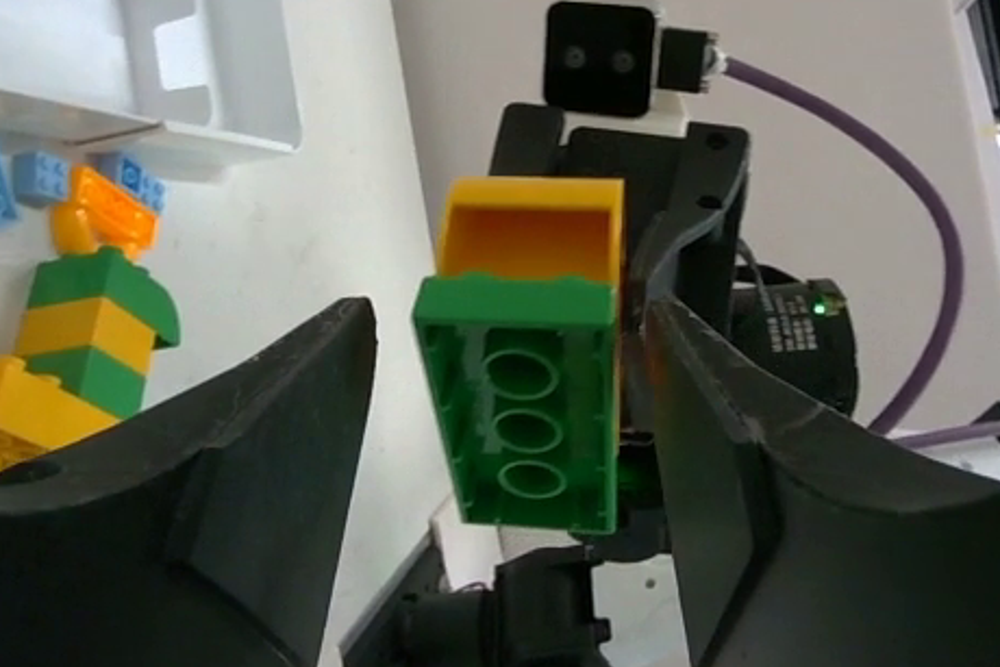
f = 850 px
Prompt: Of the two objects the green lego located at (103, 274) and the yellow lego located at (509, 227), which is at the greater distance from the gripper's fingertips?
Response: The green lego

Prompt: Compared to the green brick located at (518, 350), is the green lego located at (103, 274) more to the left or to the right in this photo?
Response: Left

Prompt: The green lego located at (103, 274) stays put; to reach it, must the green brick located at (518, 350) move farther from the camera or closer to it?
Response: Farther

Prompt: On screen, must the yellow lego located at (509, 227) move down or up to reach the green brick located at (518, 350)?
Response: Down

